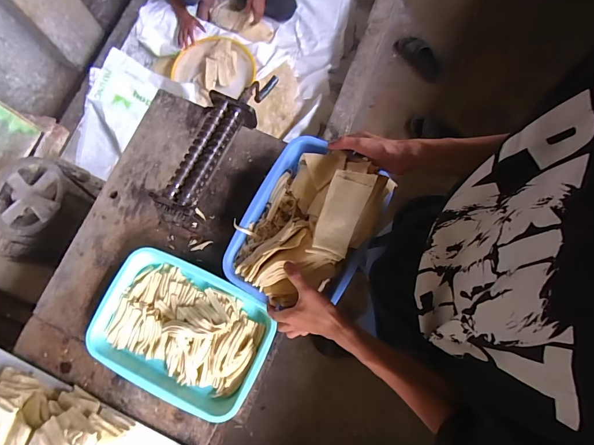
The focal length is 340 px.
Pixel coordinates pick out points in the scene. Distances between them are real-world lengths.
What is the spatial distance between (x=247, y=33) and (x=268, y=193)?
1347 millimetres

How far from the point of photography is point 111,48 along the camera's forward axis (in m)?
1.549

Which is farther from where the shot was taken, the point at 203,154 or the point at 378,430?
the point at 378,430

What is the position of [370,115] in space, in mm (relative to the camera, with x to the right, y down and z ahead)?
(364, -530, 1706)

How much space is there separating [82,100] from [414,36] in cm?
159.0

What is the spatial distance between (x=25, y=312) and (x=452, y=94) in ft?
7.246

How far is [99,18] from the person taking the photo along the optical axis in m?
1.870

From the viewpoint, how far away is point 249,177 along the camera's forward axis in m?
0.729

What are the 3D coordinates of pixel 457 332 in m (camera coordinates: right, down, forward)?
(0.165, 0.114, 0.347)

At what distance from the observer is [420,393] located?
1.364 ft

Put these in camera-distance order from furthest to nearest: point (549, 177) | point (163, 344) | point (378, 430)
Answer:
point (378, 430)
point (163, 344)
point (549, 177)

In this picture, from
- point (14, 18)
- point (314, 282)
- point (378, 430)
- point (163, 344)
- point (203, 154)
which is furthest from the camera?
point (14, 18)

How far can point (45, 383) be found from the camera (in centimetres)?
63.9

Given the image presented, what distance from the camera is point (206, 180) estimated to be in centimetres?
48.5

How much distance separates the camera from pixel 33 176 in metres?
0.935

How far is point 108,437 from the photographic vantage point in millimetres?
566

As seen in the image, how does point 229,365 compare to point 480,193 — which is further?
point 229,365

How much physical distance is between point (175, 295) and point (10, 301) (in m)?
0.783

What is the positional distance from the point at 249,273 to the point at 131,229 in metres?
0.290

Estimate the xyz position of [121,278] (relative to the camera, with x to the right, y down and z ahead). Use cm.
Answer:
(-33.6, 10.7, 66.5)

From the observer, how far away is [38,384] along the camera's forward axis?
62.9 centimetres

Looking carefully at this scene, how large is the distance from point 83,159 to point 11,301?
712 millimetres
